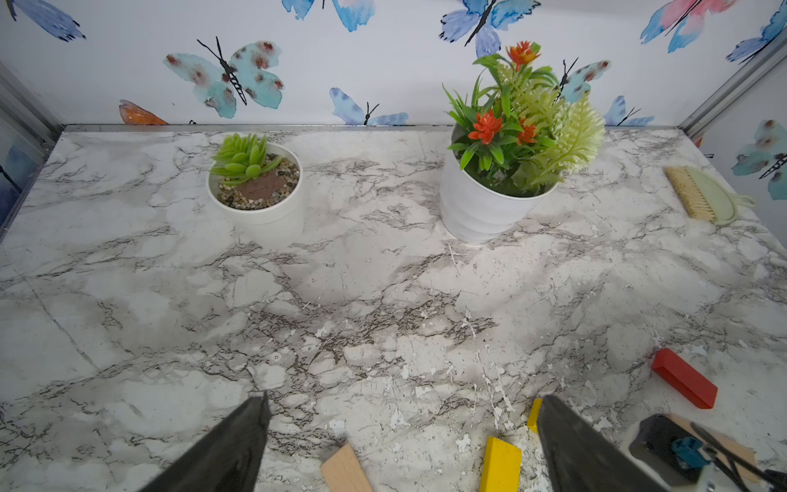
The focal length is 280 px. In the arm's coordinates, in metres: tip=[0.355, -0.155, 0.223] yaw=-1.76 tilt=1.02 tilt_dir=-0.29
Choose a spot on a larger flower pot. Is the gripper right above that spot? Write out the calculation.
Larger flower pot: at (274, 224)
Spot straight below the gripper: (365, 422)
Error right in the image ≈ -0.110 m
Error up in the image ≈ 0.172 m
Image right, in the arm's axes = (cos(yaw), sin(yaw)) = (cos(-1.76), sin(-1.76)) = (-0.188, -0.982)
Image up, in the arm's axes = (-sin(yaw), cos(yaw)) = (0.982, -0.188)
Move = error right * image right + error up * image up = -0.110 * (-0.188, -0.982) + 0.172 * (0.982, -0.188) = (0.190, 0.076) m
New position = tip + move = (0.355, -0.155) + (0.190, 0.076) = (0.545, -0.079) m
Distance to move = sqrt(0.190^2 + 0.076^2) = 0.205 m
Lined up (within 0.02 m)? 0.205 >= 0.02, so no
